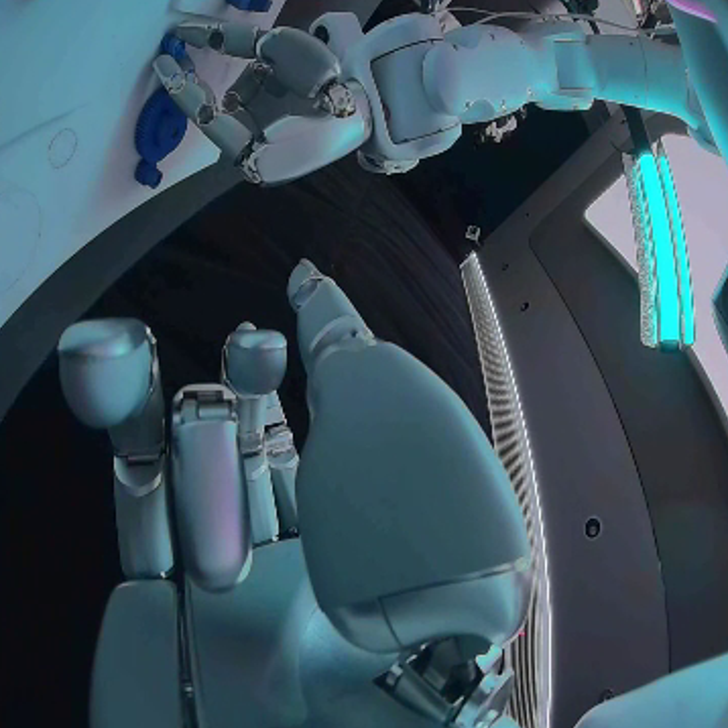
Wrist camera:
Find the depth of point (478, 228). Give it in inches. It's 114.1 inches away.
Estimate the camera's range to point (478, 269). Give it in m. 2.924 metres.
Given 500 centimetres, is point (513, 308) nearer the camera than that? Yes.
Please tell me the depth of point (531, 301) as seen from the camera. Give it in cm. 218.7 centimetres.
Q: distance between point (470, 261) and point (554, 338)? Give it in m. Around 1.453 metres, point to point.
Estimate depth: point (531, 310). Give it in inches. I'd estimate 85.1 inches.
